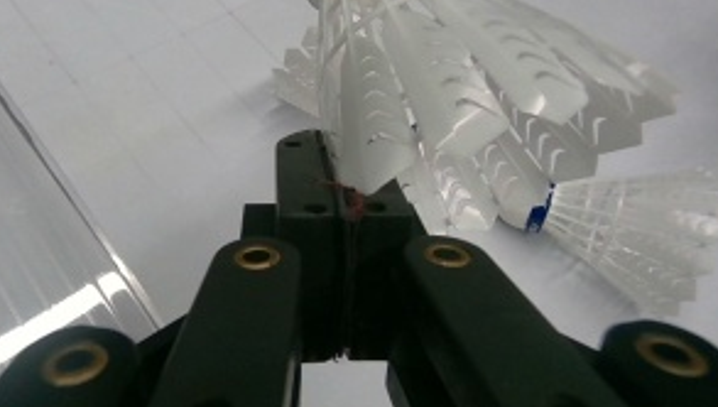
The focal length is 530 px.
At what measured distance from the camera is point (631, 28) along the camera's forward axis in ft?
1.14

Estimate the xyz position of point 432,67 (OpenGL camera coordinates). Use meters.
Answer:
(0.012, 0.023, -0.091)

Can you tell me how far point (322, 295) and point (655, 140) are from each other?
0.28m

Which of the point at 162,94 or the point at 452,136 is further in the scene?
the point at 162,94

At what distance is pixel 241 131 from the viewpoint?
243mm

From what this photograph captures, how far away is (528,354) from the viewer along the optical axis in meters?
0.06

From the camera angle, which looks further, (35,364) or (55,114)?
(55,114)

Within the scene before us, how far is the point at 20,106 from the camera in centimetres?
22.0

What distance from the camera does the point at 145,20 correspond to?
26.1 cm

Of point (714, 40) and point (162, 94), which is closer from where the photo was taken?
point (162, 94)

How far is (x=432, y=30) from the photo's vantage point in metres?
0.09

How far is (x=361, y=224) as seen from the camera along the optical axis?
8.7 centimetres

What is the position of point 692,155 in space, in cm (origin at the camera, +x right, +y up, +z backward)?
(17.6, 2.5, -30.6)

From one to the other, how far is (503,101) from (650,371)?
47mm

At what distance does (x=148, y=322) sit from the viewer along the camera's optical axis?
19.0 centimetres

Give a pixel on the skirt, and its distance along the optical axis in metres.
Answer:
(437, 74), 0.090 metres

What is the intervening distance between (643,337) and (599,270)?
0.18 m

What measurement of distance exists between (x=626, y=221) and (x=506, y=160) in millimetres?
143
